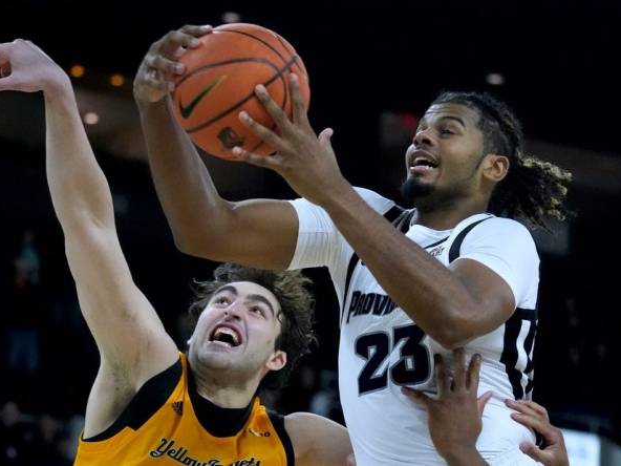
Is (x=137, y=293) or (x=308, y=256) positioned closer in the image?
(x=308, y=256)

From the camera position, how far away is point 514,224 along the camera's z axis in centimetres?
805

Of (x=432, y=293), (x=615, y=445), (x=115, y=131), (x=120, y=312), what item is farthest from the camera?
(x=115, y=131)

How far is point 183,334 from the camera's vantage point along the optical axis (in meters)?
28.0

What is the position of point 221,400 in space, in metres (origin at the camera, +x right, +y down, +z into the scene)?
(-0.37, 0.69, 10.86)

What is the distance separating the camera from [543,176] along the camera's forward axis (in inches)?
359

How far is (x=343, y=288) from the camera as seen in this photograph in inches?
332

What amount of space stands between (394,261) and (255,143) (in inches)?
21.4

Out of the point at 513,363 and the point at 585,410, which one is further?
the point at 585,410

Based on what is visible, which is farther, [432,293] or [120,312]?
[120,312]

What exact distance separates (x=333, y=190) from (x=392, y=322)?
3.58 ft

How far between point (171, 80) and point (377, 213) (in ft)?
2.45

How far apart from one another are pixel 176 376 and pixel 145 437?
0.41m

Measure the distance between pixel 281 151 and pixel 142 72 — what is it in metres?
0.81

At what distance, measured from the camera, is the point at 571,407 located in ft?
95.8

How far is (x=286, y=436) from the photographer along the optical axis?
11.1 m

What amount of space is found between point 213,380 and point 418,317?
13.0ft

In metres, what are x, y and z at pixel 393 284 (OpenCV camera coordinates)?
(0.22, 0.14, 6.89)

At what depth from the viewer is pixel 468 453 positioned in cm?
751

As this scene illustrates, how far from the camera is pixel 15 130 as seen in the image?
3183 cm

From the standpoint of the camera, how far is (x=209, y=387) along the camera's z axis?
10.8m

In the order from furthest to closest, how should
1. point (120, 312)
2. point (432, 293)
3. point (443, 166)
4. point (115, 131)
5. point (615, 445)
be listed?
point (115, 131) → point (615, 445) → point (120, 312) → point (443, 166) → point (432, 293)

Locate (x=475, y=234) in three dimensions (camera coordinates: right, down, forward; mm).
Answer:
(492, 5, 7817)
